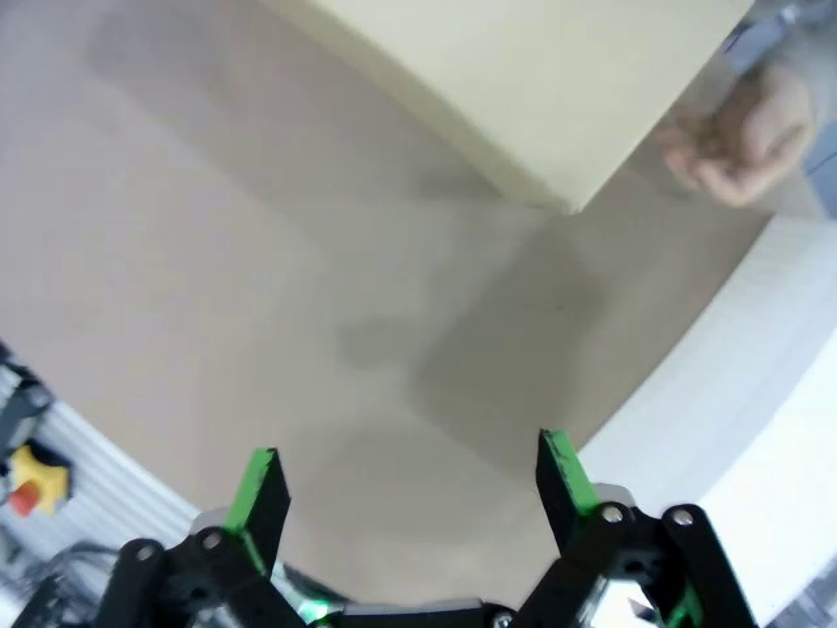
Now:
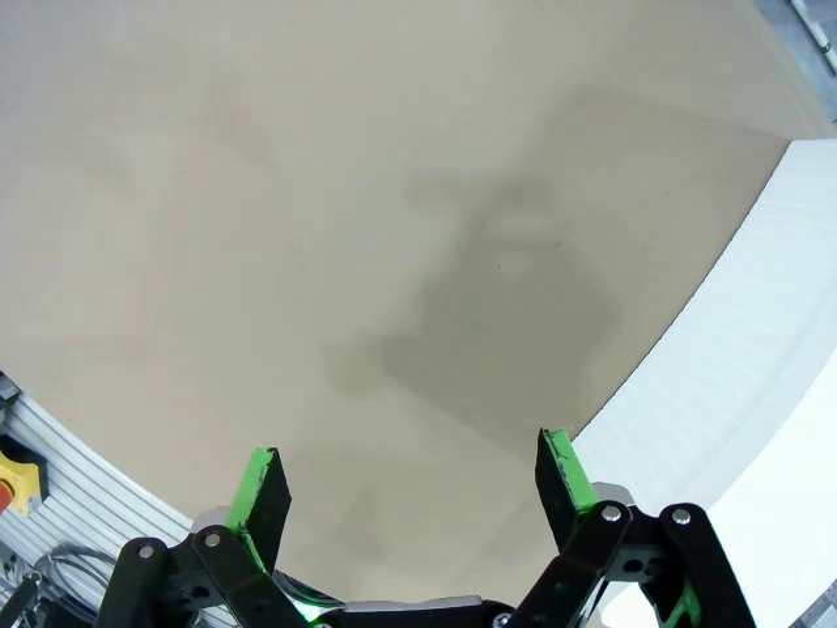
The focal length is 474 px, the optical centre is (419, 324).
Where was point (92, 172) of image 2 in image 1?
[149, 219]
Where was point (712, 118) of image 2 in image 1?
[700, 196]
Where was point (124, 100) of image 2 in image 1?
[181, 156]
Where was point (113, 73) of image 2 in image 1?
[169, 129]
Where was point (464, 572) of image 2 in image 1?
[464, 577]
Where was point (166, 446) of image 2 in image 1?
[208, 462]
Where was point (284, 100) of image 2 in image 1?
[331, 172]
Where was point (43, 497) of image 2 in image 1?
[68, 498]
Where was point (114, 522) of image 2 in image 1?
[129, 519]
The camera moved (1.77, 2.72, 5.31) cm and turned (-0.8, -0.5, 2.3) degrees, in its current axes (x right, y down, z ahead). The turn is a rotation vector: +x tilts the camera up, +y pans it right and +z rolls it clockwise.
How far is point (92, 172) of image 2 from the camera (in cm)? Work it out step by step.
In image 1: (149, 219)
Lens distortion: too large to triangulate
Depth ≈ 24.5 cm
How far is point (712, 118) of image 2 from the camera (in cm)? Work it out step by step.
In image 1: (700, 196)
Lens distortion: too large to triangulate
Depth ≈ 25.4 cm
